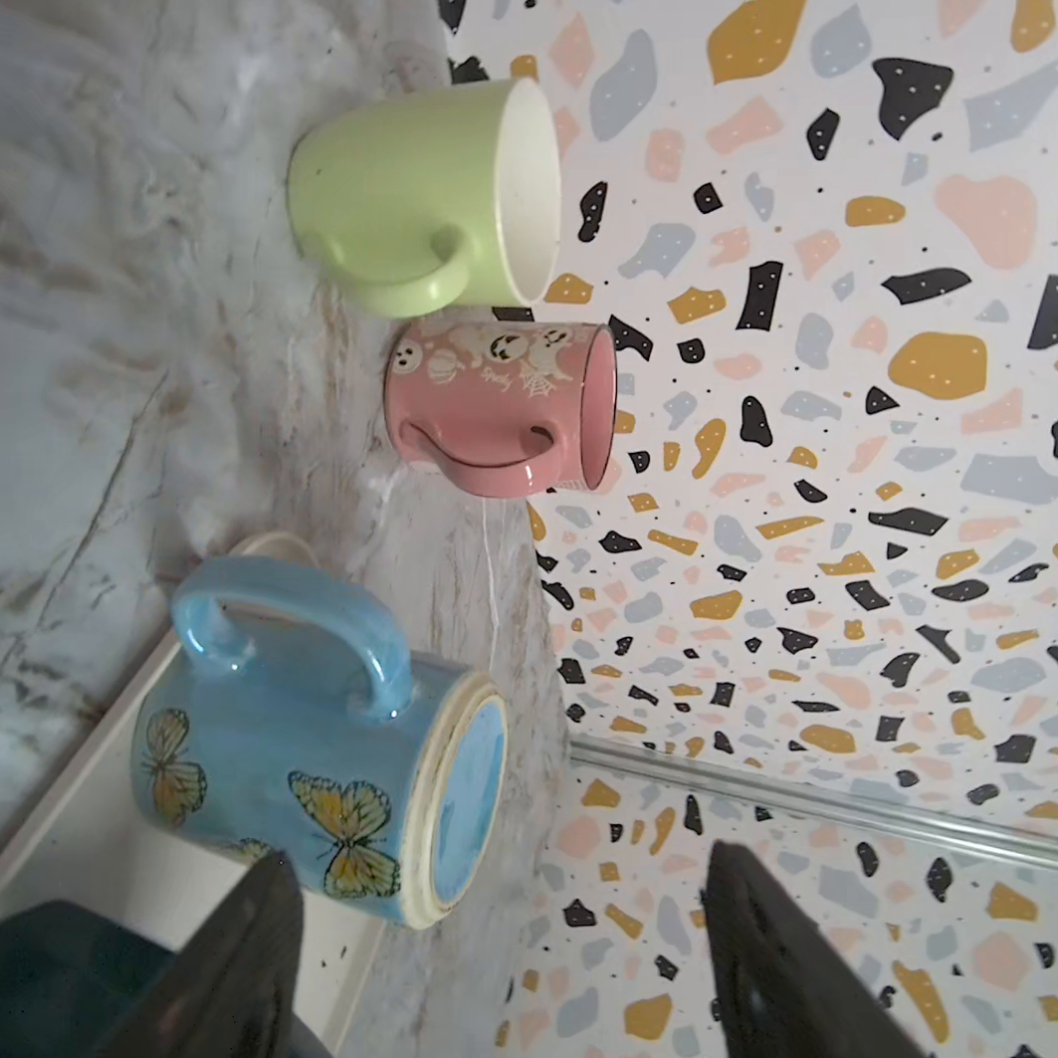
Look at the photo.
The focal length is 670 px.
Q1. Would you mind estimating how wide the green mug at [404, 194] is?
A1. about 4.9 in

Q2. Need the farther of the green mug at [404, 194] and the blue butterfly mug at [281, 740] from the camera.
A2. the green mug

